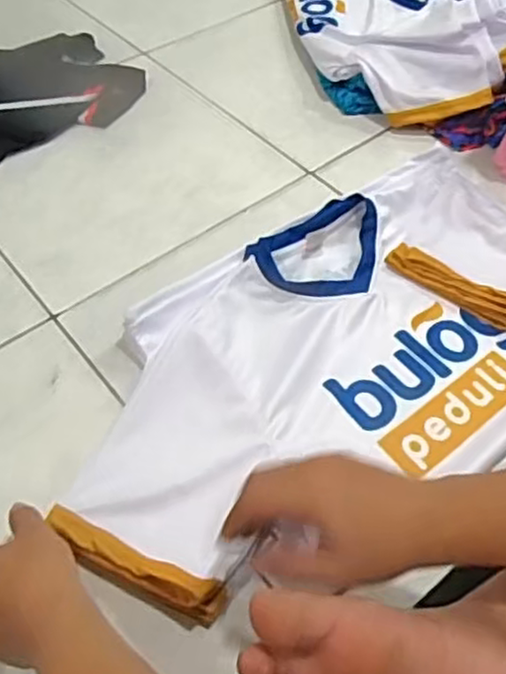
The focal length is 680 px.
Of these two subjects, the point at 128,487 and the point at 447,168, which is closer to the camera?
the point at 128,487

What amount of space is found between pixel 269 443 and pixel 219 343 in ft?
0.395

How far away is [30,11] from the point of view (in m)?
1.225

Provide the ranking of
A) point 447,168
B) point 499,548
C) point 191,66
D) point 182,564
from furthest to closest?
point 191,66 → point 447,168 → point 182,564 → point 499,548

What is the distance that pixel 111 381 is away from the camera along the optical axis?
719mm

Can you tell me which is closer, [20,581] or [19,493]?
[20,581]

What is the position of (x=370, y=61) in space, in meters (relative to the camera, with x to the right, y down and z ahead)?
(0.176, -0.410, 0.980)

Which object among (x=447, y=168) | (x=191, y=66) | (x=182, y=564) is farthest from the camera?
(x=191, y=66)

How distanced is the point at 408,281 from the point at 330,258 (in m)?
0.092

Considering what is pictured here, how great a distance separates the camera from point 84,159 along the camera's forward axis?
3.029 feet

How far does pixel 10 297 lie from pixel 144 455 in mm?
279

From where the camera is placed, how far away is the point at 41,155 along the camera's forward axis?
3.039 feet

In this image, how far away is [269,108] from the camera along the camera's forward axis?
1021mm

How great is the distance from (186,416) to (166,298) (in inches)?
5.62

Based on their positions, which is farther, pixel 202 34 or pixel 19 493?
pixel 202 34

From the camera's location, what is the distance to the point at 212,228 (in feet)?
2.779

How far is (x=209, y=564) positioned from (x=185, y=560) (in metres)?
0.021

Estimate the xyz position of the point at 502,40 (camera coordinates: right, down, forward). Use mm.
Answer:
(359, -426, 947)

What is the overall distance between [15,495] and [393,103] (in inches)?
28.95

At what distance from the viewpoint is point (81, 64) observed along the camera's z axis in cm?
102.9

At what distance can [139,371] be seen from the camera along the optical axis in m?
0.731

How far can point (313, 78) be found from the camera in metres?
1.076

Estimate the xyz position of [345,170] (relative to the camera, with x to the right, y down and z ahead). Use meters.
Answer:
(0.131, -0.236, 0.949)
